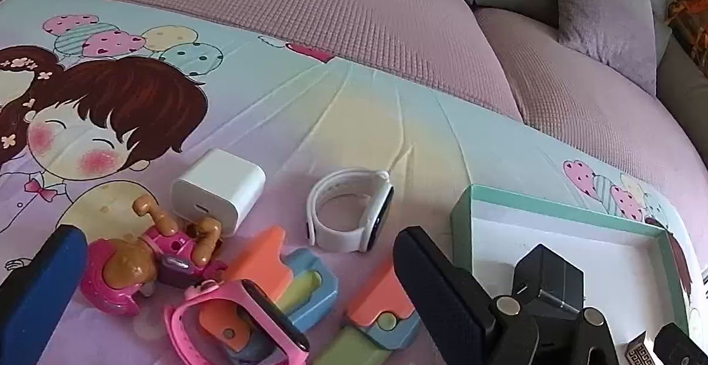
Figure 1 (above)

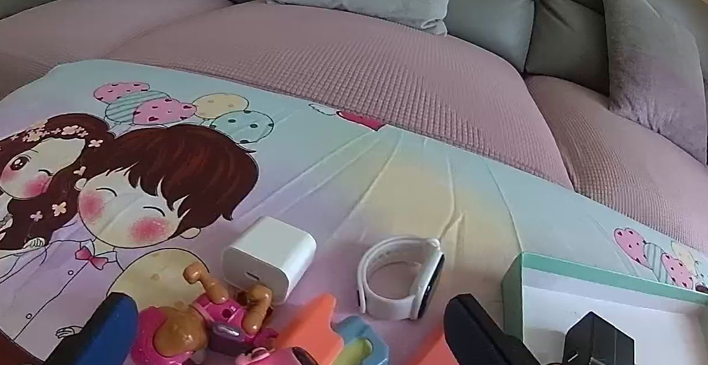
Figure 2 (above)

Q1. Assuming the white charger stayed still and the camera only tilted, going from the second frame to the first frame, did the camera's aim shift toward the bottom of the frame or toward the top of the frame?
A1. Toward the bottom of the frame

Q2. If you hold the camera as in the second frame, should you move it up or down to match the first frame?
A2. Down

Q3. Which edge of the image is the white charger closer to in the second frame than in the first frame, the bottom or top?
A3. Bottom

